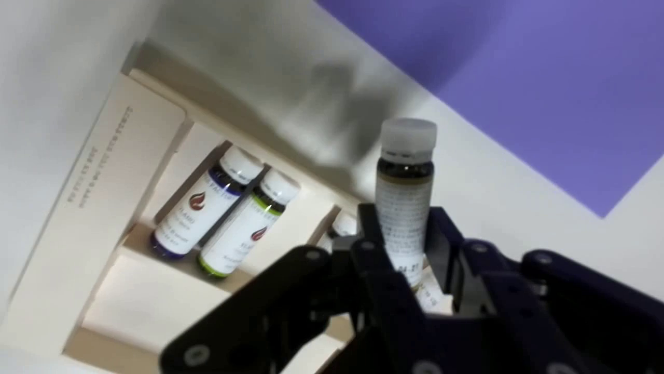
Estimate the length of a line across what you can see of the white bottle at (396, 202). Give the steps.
Real size ~ 2.3 cm
Edge pixels: (376, 201), (429, 204)
Size in pixels = sqrt((429 - 376)**2 + (204 - 201)**2) = 53 px
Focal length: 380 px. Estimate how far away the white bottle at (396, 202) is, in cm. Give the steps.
Depth = focal length * real size / size in pixels = 380 * 2.3 / 53 = 16.5 cm
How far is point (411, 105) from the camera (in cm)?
23.7
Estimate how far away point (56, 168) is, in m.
0.22
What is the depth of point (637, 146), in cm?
27.1
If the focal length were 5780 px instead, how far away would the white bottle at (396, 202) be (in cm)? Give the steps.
Depth = focal length * real size / size in pixels = 5780 * 2.3 / 53 = 250.8 cm
